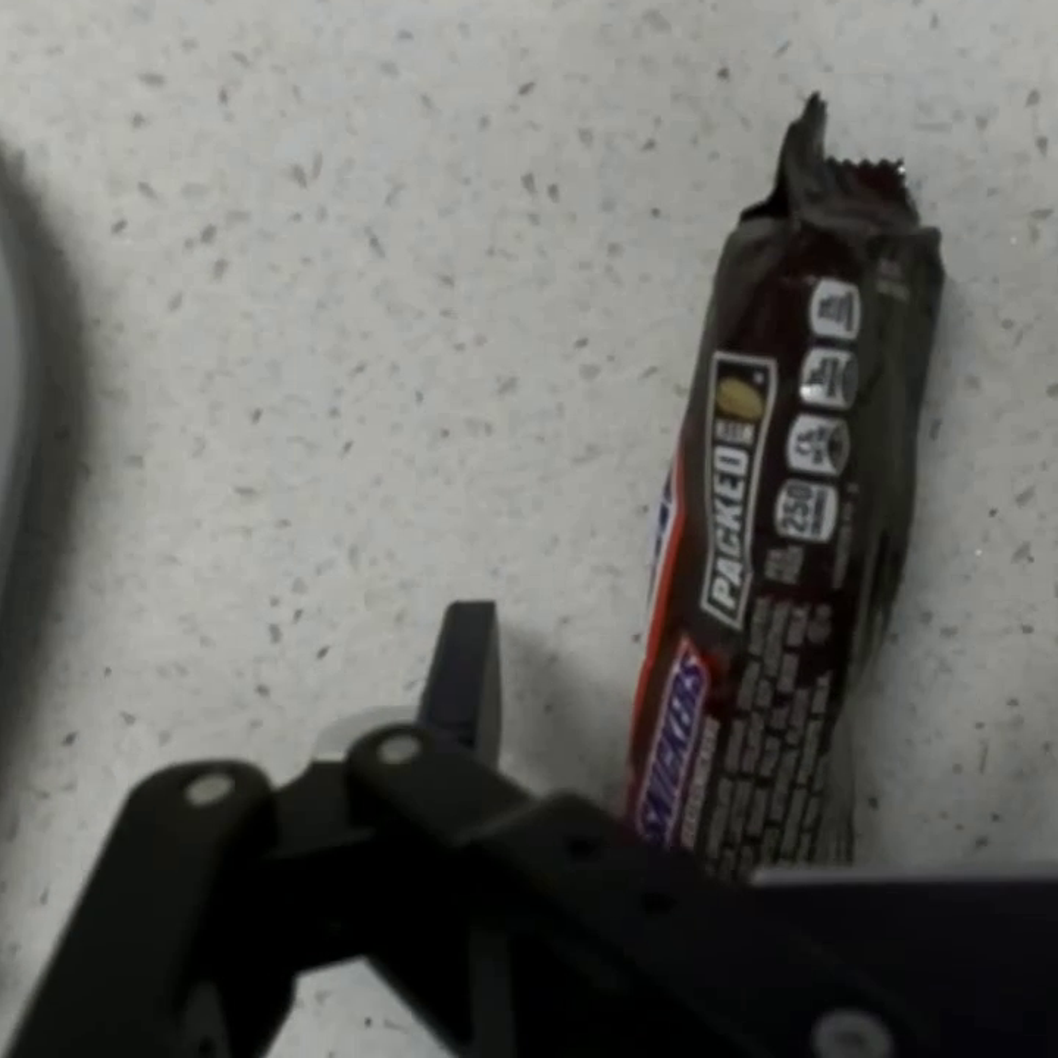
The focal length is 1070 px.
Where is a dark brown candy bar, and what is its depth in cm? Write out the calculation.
Pixel: (782, 534)
Edges: (672, 468), (909, 512)
Size in pixels = sqrt((909 - 672)^2 + (512 - 468)^2) = 241 px
Physical size: about 3.3 cm
Depth = focal length * physical size / size in pixels = 1070 * 3.3 / 241 = 14.7 cm
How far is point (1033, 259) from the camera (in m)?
0.161
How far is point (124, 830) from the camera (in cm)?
10.0
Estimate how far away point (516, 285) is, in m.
0.165
